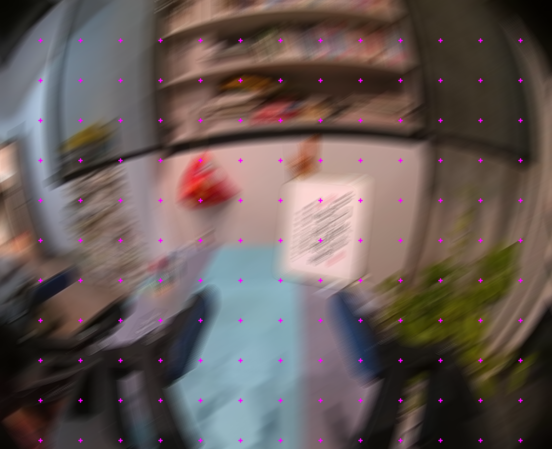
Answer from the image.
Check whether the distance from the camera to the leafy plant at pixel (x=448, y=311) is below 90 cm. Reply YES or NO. YES.
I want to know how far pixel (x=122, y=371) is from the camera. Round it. It's 6 cm away.
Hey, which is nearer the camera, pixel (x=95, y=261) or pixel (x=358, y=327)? The closer one is pixel (x=358, y=327).
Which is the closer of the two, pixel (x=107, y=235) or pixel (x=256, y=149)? Pixel (x=256, y=149) sits closer.
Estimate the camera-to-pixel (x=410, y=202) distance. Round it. Roughly 74 cm.
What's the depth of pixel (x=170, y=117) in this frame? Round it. Somewhere near 73 cm.
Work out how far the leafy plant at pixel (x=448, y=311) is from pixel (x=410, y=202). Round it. Looks like 47 cm.
